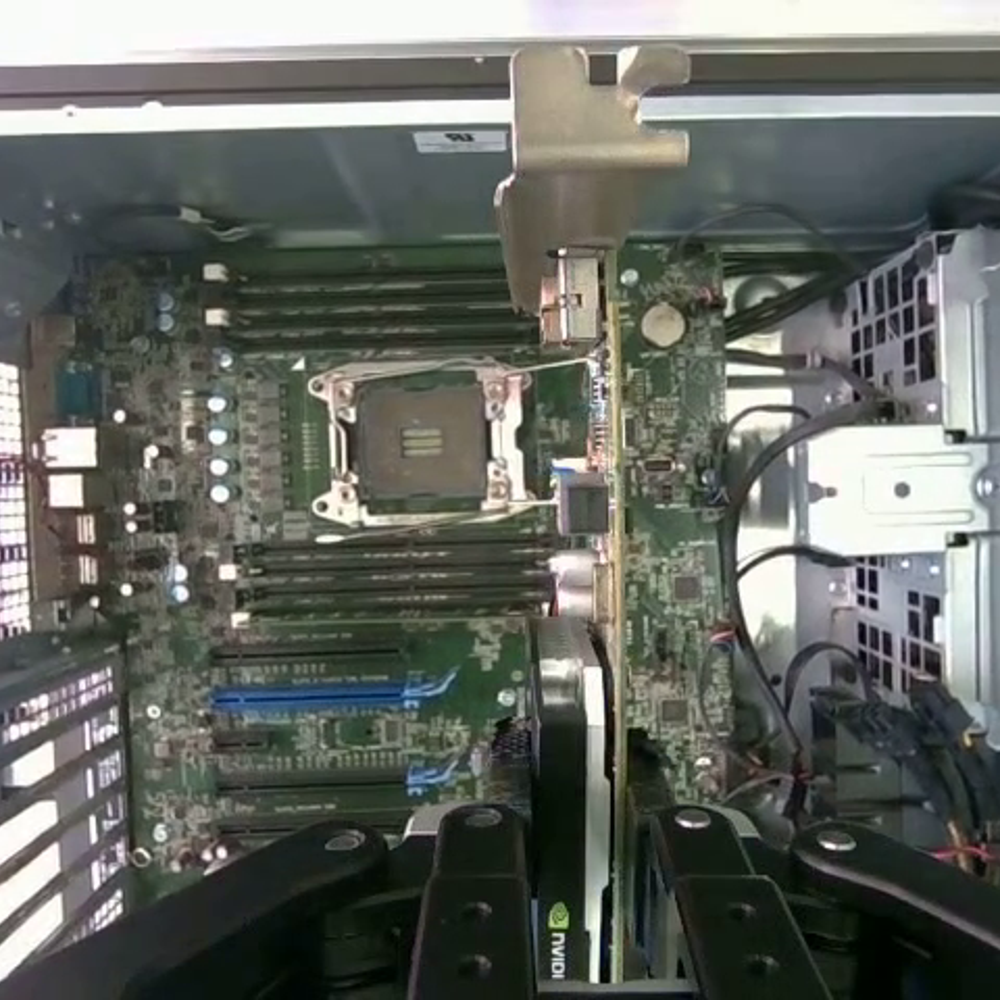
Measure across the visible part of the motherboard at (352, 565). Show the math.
Physical size ~ 29.2 cm
Edges: (74, 577), (713, 551)
Apparent size = sqrt((713 - 74)**2 + (577 - 551)**2) = 640 px
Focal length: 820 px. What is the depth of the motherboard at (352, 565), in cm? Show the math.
Depth = focal length * physical size / apparent size = 820 * 29.2 / 640 = 37.4 cm
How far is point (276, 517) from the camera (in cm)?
38.1
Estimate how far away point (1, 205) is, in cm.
28.4
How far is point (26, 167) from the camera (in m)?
0.261
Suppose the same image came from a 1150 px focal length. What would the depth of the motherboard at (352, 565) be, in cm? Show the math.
Depth = focal length * physical size / apparent size = 1150 * 29.2 / 640 = 52.5 cm
